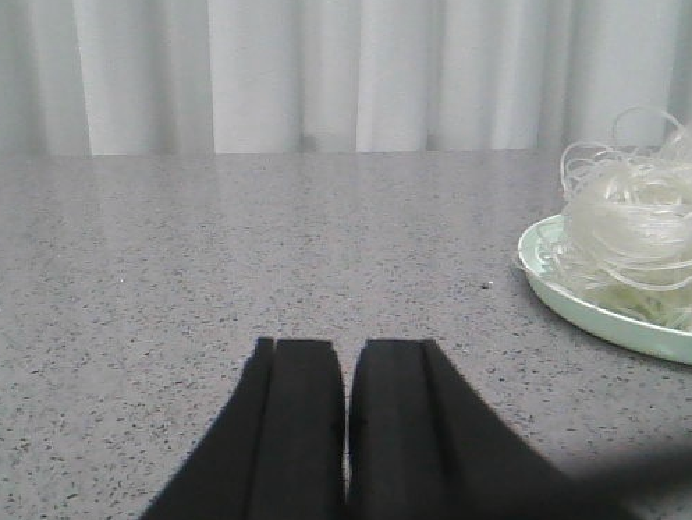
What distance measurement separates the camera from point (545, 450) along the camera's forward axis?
0.257 metres

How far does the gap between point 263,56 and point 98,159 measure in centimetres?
20.3

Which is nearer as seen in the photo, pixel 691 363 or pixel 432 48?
pixel 691 363

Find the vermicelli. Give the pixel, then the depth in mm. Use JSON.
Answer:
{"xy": [677, 223], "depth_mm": 309}

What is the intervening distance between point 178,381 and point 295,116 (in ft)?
1.524

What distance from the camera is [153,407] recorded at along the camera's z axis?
0.951 feet

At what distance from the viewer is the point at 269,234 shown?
1.588 feet

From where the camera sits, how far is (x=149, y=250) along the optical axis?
463 millimetres

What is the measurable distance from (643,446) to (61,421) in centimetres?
22.6

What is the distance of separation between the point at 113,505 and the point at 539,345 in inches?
7.82

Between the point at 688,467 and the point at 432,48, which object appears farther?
the point at 432,48

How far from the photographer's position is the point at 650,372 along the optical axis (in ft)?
0.998

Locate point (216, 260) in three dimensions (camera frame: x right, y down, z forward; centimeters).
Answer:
(-8.4, 0.0, 44.1)

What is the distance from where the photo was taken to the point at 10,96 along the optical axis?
697 mm

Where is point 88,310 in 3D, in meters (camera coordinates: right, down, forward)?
(-0.141, 0.027, 0.378)

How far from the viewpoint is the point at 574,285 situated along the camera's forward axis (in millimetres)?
345

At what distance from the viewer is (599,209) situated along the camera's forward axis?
1.082 ft

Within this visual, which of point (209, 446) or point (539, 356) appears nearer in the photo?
point (209, 446)
